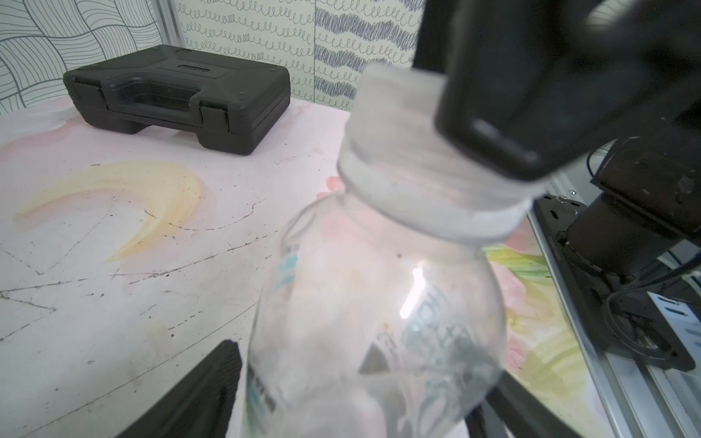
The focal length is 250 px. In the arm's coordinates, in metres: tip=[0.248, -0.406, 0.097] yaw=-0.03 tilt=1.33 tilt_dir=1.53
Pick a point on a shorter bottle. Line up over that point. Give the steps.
Shorter bottle: pixel (378, 347)
Going straight down, the gripper lands at: (336, 414)
Offset right in the picture: about 0.005 m
Offset up in the picture: about -0.014 m (measured parallel to the ground, though from here the point appears above the landing spot)
Picture right, in the arm's axes = (cos(yaw), sin(yaw)) = (cos(-0.03), sin(-0.03)) = (1.000, -0.030)
Picture up, in the arm's axes = (-sin(yaw), cos(yaw)) = (0.030, 1.000)
Move = offset right * picture right + offset up * picture up = 0.005 * (1.000, -0.030) + (-0.014) * (0.030, 1.000) = (0.005, -0.014) m
Target = tip + move = (0.248, -0.406) + (0.005, -0.014) = (0.253, -0.420) m
Distance to move = sqrt(0.005^2 + (-0.014)^2) = 0.015 m
Lined up before the move (within 0.02 m)? 0.015 < 0.02, so yes
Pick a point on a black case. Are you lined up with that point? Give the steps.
Black case: pixel (220, 96)
Going straight down, the gripper lands at: (336, 414)
Offset right in the picture: about -0.154 m
Offset up in the picture: about 0.276 m
Picture right, in the arm's axes = (cos(yaw), sin(yaw)) = (cos(-0.03), sin(-0.03)) = (1.000, -0.030)
Picture up, in the arm's axes = (-sin(yaw), cos(yaw)) = (0.030, 1.000)
Move = offset right * picture right + offset up * picture up = -0.154 * (1.000, -0.030) + 0.276 * (0.030, 1.000) = (-0.146, 0.281) m
Target = tip + move = (0.248, -0.406) + (-0.146, 0.281) = (0.102, -0.125) m
Distance to move = sqrt((-0.146)^2 + 0.281^2) = 0.317 m
Lined up (within 0.02 m)? 0.317 >= 0.02, so no
